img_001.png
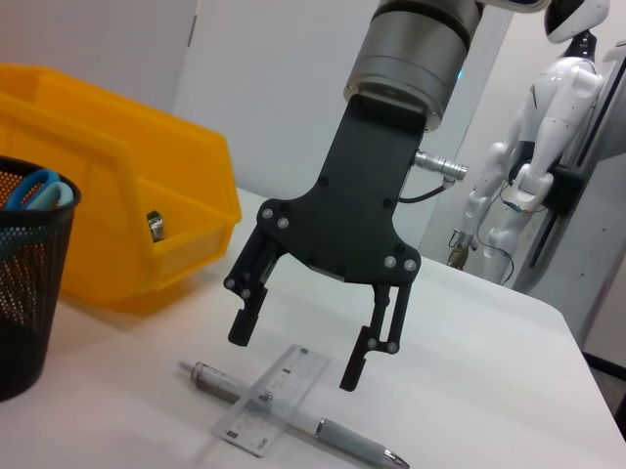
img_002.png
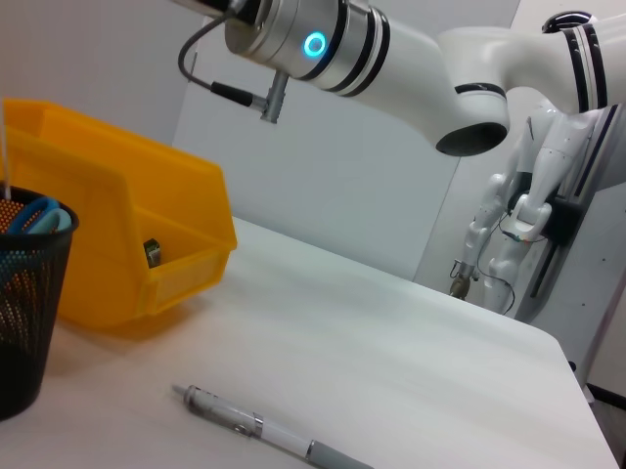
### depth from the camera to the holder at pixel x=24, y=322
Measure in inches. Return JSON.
{"answer_in": 11.7}

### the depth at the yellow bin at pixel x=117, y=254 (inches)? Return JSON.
{"answer_in": 15.5}

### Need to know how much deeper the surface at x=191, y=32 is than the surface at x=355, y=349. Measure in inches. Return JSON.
{"answer_in": 10.9}

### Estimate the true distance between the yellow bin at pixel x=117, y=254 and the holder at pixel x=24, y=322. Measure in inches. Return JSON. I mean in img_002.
{"answer_in": 4.1}

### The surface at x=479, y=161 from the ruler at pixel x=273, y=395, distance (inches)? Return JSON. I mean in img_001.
{"answer_in": 90.0}

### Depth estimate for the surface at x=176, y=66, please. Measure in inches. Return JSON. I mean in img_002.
{"answer_in": 31.9}

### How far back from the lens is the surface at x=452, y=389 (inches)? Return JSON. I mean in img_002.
{"answer_in": 20.5}

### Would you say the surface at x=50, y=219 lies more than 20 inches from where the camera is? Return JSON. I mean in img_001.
{"answer": false}

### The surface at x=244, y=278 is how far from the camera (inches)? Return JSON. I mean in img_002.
{"answer_in": 24.7}

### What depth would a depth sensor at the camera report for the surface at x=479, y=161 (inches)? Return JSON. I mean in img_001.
{"answer_in": 98.4}

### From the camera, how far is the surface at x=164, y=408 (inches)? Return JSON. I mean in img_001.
{"answer_in": 13.2}

